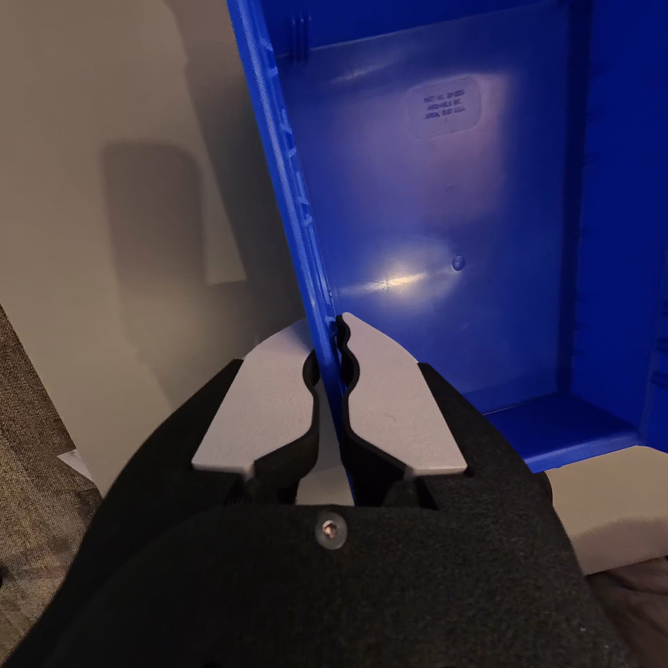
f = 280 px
What's the distance from my viewpoint to the spot at (422, 169)? No need to be exact.
18 cm
quick q: the spot at (591, 496) farther from cam than the spot at (574, 53)?
yes
the spot at (646, 506) or the spot at (129, 113) nearer to camera
the spot at (129, 113)
Does the spot at (1, 517) or the spot at (536, 300) sit farther from the camera?
the spot at (1, 517)
